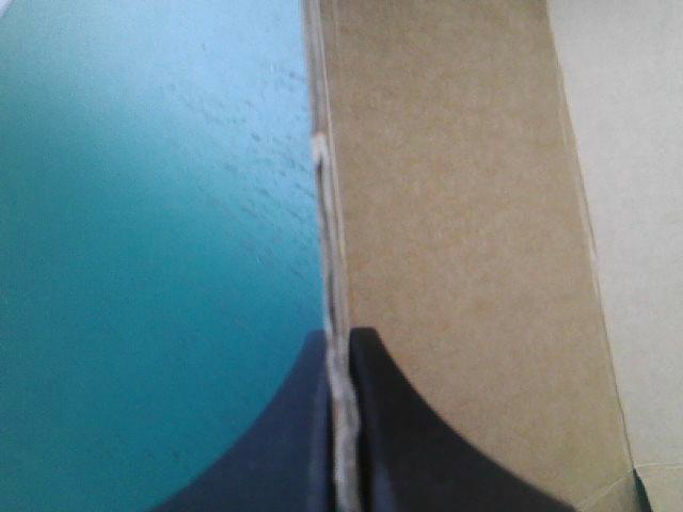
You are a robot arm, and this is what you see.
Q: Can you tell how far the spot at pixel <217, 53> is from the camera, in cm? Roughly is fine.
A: 37 centimetres, roughly.
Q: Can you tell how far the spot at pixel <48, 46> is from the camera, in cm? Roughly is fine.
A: 42 centimetres, roughly.
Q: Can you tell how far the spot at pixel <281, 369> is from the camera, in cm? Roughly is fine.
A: 33 centimetres, roughly.
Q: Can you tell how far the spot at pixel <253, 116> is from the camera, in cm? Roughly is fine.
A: 36 centimetres, roughly.
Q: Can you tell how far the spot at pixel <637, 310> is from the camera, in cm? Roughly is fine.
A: 28 centimetres, roughly.
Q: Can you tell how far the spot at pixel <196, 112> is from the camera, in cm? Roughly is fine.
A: 37 centimetres, roughly.
